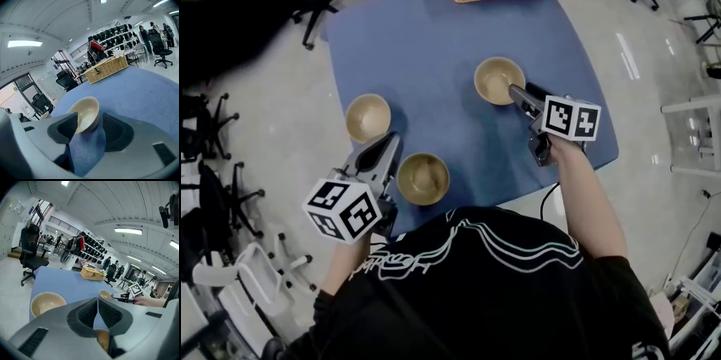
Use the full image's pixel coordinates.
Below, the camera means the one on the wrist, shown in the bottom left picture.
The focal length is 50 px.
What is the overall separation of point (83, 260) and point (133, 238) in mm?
2868

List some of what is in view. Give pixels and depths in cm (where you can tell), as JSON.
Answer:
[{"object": "side bowl", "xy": [48, 304]}, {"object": "basket", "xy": [92, 273], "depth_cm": 55.4}]

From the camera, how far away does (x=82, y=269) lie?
586mm

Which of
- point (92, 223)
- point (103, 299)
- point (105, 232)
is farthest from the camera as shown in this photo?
point (105, 232)

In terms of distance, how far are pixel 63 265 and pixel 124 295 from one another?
2.022 m

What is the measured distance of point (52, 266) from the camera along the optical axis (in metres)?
1.964

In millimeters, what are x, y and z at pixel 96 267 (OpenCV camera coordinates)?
(347, -129, 2556)

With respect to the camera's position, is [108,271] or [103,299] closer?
[103,299]

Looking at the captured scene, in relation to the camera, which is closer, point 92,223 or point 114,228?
point 114,228

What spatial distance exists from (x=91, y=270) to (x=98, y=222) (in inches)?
128.70

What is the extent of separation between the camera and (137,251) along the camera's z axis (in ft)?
8.628

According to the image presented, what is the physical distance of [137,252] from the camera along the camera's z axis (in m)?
2.760

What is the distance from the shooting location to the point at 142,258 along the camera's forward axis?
2.906m

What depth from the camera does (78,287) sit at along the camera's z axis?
1.250 ft

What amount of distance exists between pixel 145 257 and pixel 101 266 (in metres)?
3.407

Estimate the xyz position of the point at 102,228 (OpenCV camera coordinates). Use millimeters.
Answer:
(701, -2608, 2658)

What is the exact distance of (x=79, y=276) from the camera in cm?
55.3

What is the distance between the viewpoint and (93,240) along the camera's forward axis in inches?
101.17
